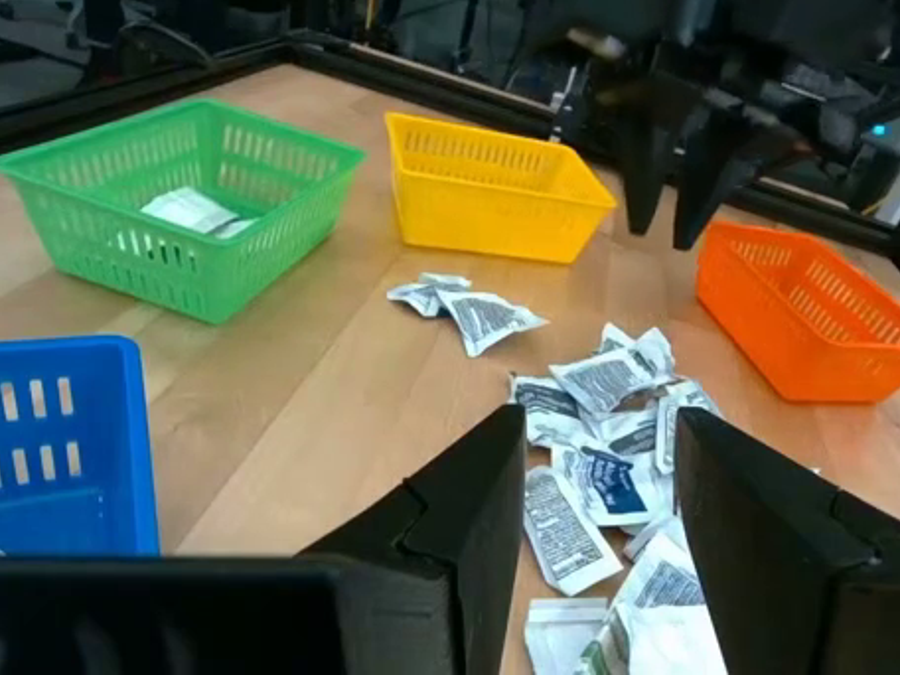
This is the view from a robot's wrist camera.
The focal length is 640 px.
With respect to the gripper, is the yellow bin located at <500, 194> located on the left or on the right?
Left
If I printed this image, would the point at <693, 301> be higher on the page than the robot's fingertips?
Yes
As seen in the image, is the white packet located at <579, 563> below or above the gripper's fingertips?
Below
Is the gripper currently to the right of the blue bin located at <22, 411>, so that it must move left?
Yes
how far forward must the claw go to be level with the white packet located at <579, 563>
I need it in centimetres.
Approximately 10.1cm
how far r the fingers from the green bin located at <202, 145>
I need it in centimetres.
Approximately 38.5cm
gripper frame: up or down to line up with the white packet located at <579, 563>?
Down
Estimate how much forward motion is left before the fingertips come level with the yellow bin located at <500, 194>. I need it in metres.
Approximately 0.318m
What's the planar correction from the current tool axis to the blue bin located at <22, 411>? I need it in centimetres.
Left 17.0cm, down 3.7cm
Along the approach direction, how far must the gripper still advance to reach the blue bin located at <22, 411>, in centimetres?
Approximately 7.9cm
